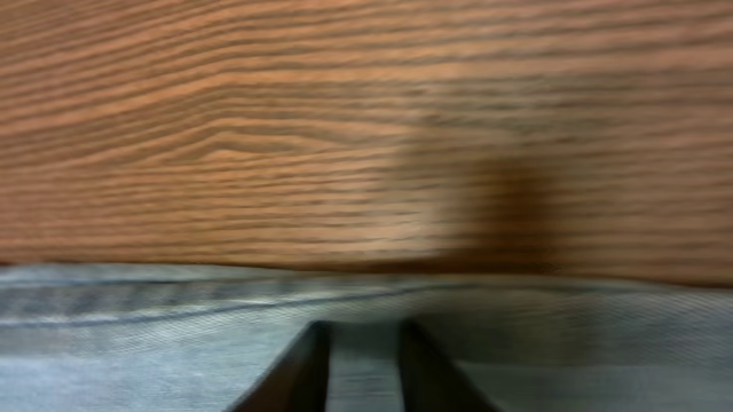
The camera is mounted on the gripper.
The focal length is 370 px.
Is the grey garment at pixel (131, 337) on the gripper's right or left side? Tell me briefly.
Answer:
Left!
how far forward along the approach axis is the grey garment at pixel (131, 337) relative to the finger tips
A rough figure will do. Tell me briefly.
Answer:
0.02 metres or so.
